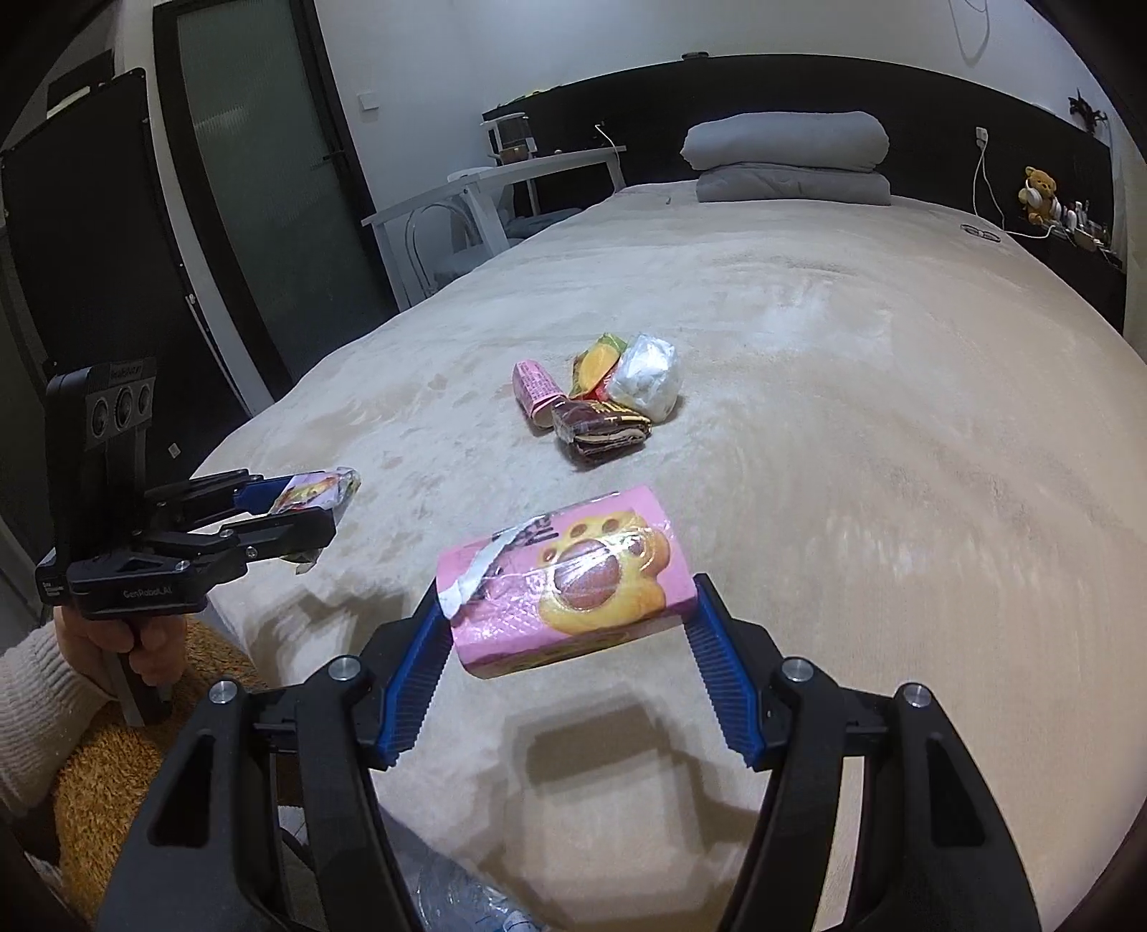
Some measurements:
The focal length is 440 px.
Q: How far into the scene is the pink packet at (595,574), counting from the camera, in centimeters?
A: Somewhere near 10.2 cm.
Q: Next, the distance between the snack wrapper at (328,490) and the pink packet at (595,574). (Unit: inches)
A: ~5.8 in
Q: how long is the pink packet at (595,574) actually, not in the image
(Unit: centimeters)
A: 5.8 cm end to end.
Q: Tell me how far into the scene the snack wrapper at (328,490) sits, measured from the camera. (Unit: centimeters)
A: Close to 18.7 cm.
